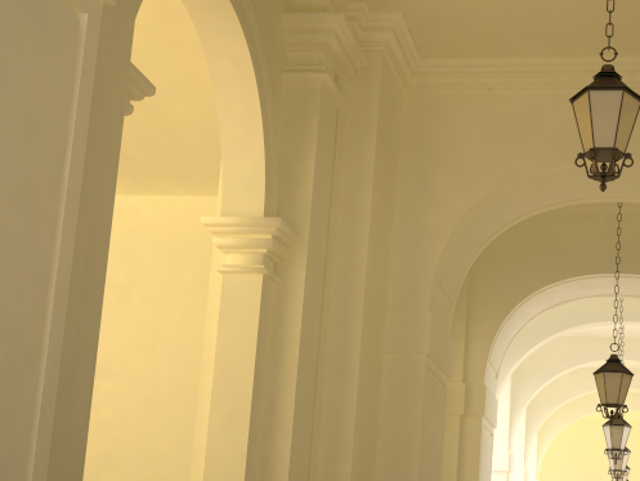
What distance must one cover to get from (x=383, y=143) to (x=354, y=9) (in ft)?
4.12

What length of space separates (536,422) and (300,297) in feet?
63.1

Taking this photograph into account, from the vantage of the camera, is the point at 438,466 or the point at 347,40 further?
the point at 438,466

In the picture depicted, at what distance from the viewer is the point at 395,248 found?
11505 mm

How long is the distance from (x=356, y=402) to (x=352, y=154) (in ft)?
7.77

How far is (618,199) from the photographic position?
40.6 ft

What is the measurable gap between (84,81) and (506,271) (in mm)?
11919

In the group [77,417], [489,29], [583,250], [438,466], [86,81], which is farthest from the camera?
[583,250]

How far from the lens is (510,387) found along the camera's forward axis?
24.1 meters

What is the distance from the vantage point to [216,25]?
909 centimetres

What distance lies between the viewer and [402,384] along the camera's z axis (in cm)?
1108

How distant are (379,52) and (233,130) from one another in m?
2.13

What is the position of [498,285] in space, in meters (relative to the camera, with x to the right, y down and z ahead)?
(2.51, 0.62, 15.73)

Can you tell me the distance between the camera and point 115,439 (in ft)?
54.4

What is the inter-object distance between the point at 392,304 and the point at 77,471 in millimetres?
5835

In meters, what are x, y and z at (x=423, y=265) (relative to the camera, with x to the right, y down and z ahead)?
(1.04, 0.25, 11.38)

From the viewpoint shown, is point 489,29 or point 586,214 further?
point 586,214

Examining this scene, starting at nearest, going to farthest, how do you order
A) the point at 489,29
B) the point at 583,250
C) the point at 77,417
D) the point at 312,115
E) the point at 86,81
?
the point at 86,81
the point at 77,417
the point at 312,115
the point at 489,29
the point at 583,250

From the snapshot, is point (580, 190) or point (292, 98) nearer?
point (292, 98)

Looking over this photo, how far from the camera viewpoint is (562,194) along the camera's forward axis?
40.0 feet

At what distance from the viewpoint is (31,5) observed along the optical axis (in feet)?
13.3

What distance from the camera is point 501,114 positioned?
11.6 meters

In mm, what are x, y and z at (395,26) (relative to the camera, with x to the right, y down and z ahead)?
(733, -1999, 10936)
